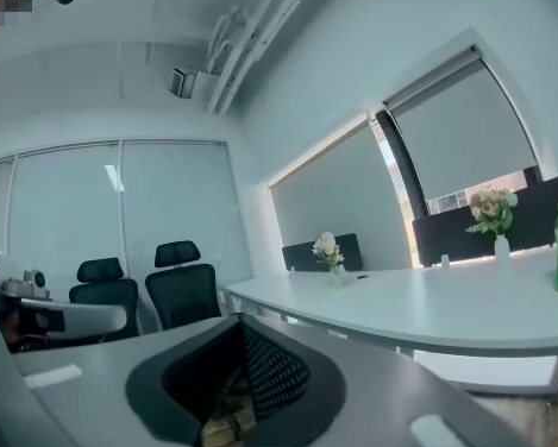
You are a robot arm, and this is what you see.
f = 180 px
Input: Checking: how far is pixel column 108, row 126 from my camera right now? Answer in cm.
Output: It's 118.4 centimetres away.
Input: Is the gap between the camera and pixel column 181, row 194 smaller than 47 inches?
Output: no
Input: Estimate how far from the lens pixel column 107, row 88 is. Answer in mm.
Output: Pixel column 107, row 88 sits about 1196 millimetres away.
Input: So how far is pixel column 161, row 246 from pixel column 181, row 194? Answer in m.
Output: Close to 0.627 metres.
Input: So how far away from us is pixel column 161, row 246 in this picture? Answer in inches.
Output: Its depth is about 42.9 inches.
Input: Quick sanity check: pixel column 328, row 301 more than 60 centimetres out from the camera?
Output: yes
